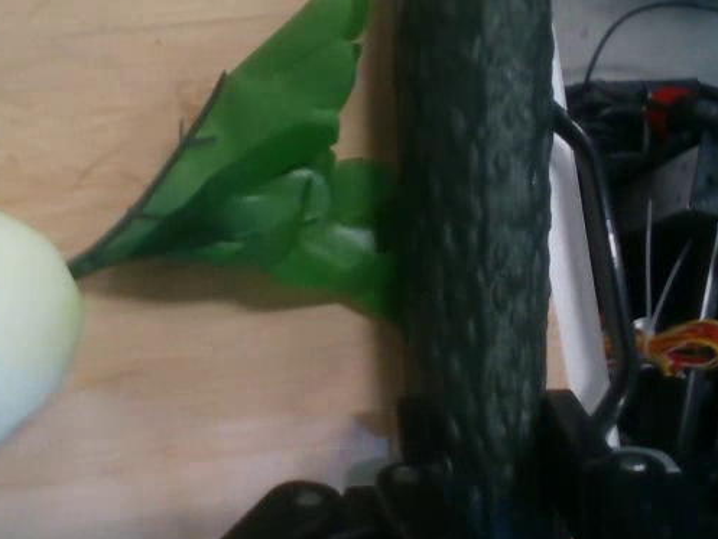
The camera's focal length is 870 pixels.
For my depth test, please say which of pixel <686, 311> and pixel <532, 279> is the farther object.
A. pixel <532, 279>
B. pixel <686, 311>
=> B
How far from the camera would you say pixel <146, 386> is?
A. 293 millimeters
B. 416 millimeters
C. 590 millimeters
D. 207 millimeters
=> D
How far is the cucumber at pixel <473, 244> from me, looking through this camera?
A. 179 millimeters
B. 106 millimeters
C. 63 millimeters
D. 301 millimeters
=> A
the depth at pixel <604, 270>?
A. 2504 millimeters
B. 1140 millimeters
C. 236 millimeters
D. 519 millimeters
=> C
